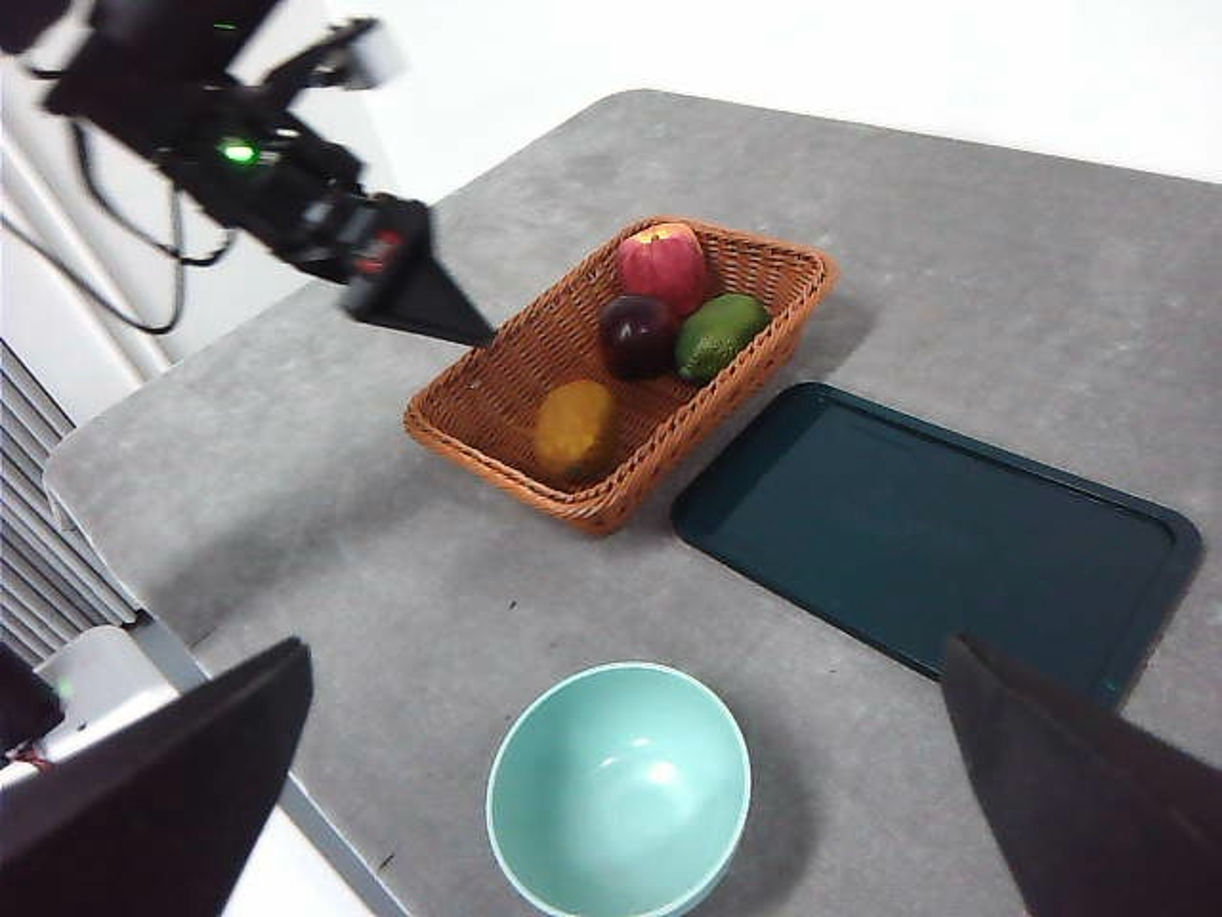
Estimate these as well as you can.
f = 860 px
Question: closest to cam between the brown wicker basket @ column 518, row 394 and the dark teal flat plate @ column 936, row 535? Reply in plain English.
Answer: Of the brown wicker basket @ column 518, row 394 and the dark teal flat plate @ column 936, row 535, the lower depth value goes to the dark teal flat plate.

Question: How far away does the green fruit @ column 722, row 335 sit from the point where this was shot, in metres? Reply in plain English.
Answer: Measured from the camera, the green fruit @ column 722, row 335 is 0.592 metres away.

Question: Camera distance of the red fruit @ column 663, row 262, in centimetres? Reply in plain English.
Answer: The camera is separated from the red fruit @ column 663, row 262 by 64.3 centimetres.

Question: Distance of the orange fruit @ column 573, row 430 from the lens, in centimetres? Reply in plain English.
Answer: The camera sees the orange fruit @ column 573, row 430 at a depth of 55.2 centimetres.

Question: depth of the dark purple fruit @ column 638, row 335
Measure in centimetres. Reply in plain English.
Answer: Relative to the camera, the dark purple fruit @ column 638, row 335 sits at a depth of 61.0 centimetres.

